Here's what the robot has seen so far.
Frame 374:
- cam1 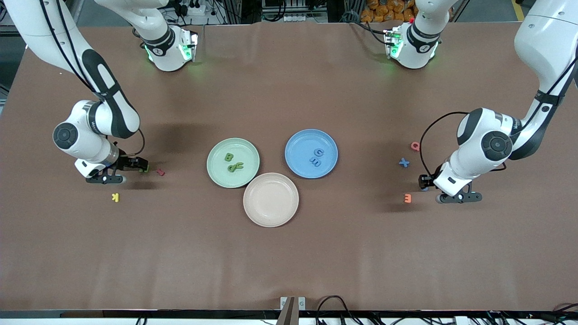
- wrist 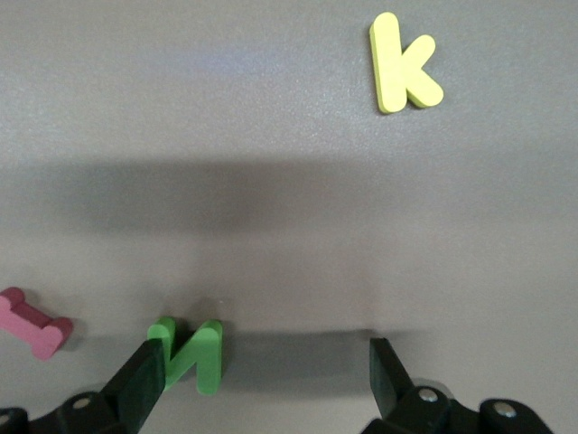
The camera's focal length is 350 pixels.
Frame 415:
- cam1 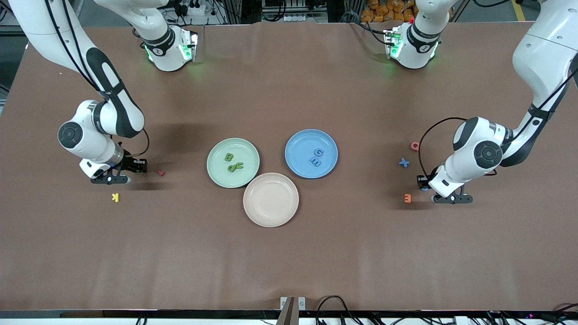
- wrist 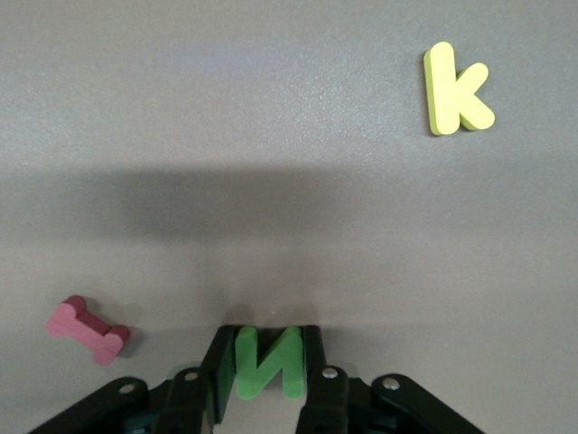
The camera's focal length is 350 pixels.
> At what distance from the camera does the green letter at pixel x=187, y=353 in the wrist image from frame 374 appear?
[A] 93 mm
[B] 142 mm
[B] 142 mm
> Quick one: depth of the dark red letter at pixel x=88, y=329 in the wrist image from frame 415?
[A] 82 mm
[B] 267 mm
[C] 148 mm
[C] 148 mm
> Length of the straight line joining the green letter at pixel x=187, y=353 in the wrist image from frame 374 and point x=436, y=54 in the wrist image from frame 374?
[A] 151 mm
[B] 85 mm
[A] 151 mm
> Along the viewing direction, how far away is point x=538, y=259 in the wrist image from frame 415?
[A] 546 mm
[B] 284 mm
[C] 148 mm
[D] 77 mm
[C] 148 mm
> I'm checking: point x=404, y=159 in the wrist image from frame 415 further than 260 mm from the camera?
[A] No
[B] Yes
[A] No
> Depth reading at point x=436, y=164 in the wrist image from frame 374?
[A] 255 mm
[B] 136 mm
[B] 136 mm
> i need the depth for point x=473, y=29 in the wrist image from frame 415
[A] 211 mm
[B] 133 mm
[B] 133 mm
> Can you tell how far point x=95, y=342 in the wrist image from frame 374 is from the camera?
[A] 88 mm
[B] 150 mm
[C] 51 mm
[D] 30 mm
[B] 150 mm
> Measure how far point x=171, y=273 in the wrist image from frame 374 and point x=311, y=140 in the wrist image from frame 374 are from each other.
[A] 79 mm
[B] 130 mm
[A] 79 mm
